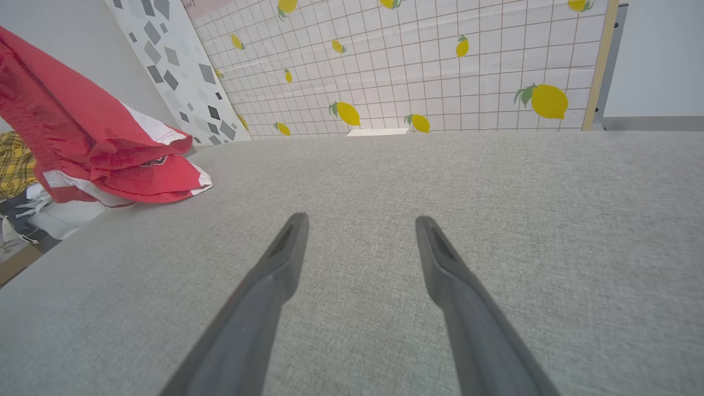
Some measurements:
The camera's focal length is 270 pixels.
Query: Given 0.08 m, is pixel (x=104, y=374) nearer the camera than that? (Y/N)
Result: N
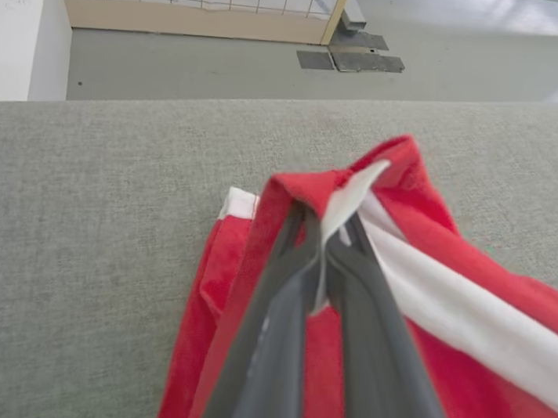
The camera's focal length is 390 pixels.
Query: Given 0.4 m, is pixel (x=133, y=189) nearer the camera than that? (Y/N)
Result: Y
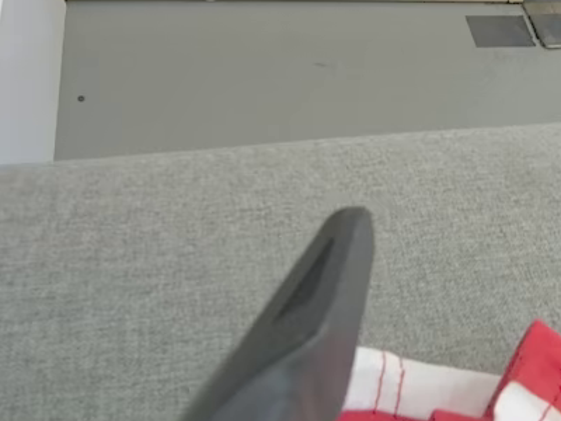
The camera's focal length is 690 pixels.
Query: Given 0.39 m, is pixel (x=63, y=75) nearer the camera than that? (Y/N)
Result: N
